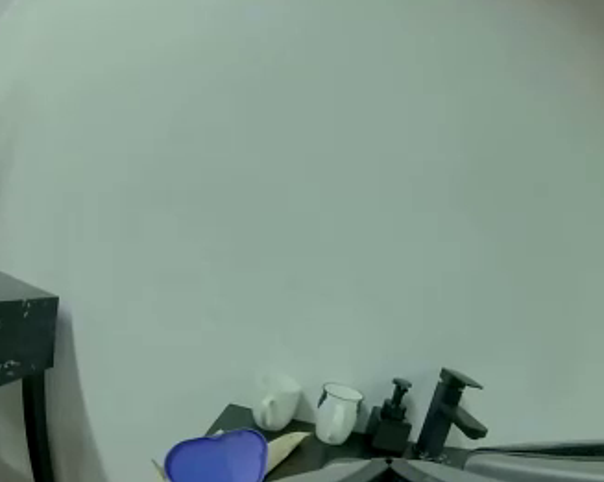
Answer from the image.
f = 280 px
closer one (the black tap near (x=449, y=410), pixel (x=370, y=359)): The black tap near (x=449, y=410)
pixel (x=601, y=357) distance from lens: 0.41 meters
pixel (x=322, y=453) z-depth: 0.36 meters
measured distance the black tap near (x=449, y=410) to pixel (x=599, y=449): 0.38 meters
depth order pixel (x=599, y=449) vs pixel (x=226, y=429) - farther: Pixel (x=226, y=429)
